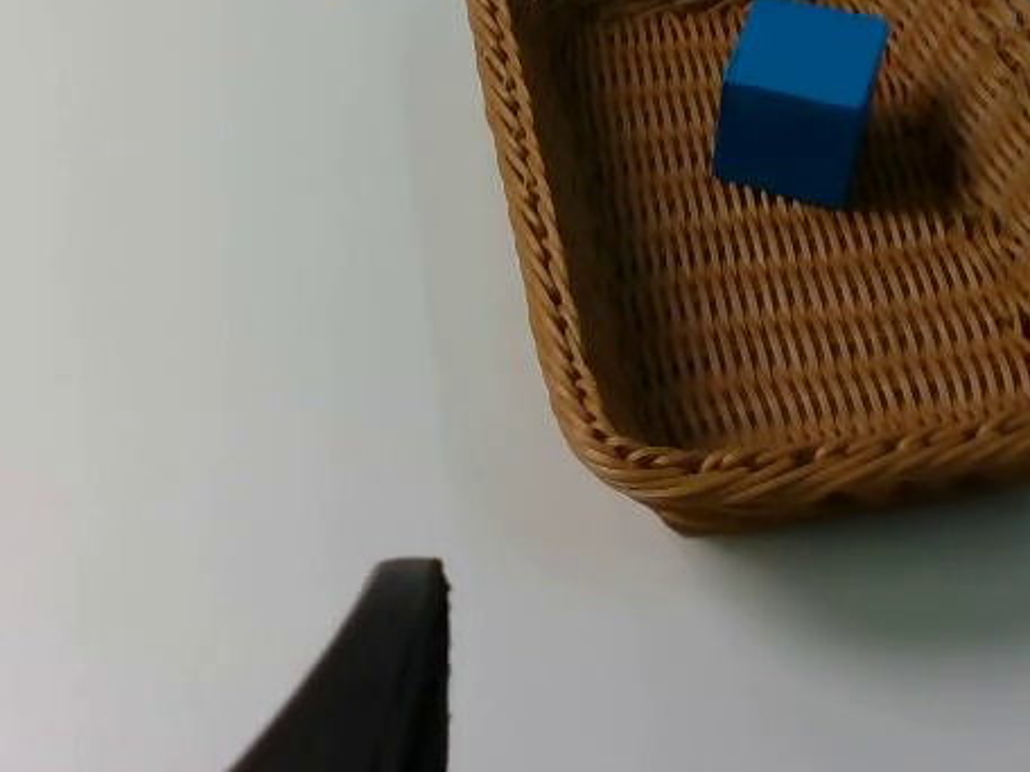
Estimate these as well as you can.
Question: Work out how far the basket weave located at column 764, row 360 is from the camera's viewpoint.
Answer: 0.46 m

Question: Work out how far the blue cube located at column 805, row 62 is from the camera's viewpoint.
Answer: 0.48 m

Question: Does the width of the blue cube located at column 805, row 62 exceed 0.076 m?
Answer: No

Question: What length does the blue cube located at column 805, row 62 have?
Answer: 0.07 m

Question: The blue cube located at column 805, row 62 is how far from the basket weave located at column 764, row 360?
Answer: 0.11 m

